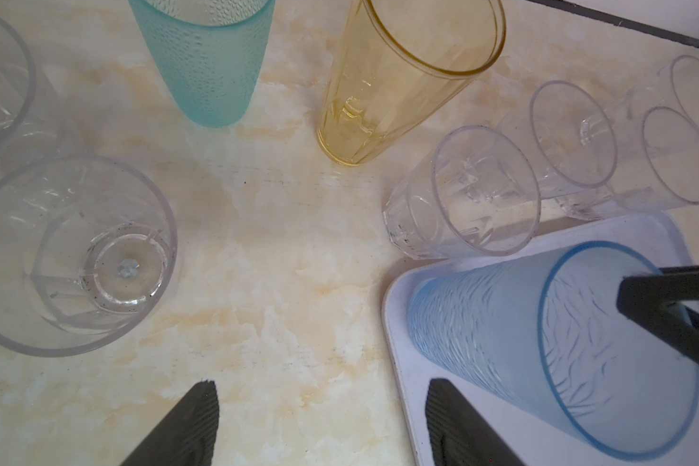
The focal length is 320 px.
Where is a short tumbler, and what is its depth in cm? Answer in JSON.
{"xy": [521, 324], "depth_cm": 13.9}
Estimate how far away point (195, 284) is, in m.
0.231
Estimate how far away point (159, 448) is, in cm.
6.7
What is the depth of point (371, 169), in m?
0.291
